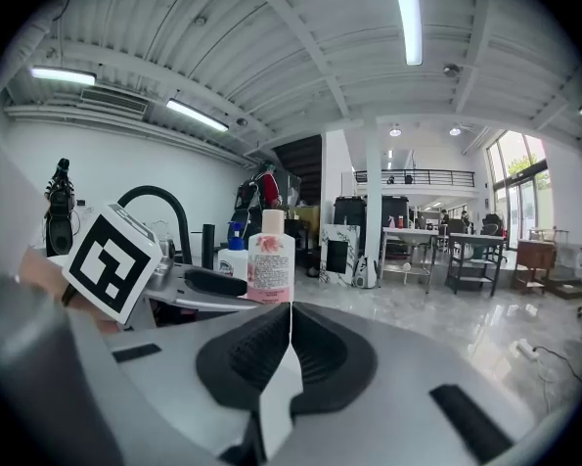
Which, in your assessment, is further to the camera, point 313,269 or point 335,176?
point 335,176

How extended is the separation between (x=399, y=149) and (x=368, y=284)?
27.496ft

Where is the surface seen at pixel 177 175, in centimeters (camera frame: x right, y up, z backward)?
(-282.0, 141.8, -300.9)

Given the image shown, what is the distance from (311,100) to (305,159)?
5.659 ft

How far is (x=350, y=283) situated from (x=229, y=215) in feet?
12.76

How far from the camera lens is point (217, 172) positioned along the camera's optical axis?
3889 millimetres

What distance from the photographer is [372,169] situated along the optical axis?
2.07 meters

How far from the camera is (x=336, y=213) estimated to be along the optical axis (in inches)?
108.20

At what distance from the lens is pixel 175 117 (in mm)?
2250

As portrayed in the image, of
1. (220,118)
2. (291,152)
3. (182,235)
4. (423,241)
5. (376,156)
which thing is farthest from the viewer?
(291,152)

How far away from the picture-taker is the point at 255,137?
11.102 ft

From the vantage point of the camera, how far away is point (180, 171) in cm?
305.5

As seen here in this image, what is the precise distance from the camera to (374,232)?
2089 millimetres

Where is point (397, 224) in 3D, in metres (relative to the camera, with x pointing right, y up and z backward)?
(1.745, 0.133, -2.118)

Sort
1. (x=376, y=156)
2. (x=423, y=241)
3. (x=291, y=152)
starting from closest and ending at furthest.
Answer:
(x=423, y=241), (x=376, y=156), (x=291, y=152)

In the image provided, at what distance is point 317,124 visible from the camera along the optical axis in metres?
2.51

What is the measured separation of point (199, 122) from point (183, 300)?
409.3cm

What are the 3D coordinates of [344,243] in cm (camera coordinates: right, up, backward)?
(72.2, -13.9, -191.9)

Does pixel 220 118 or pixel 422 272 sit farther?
pixel 220 118

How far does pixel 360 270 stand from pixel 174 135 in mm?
4366

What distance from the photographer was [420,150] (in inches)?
227.53

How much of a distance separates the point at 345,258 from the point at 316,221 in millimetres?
1105

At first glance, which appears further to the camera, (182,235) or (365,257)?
(365,257)
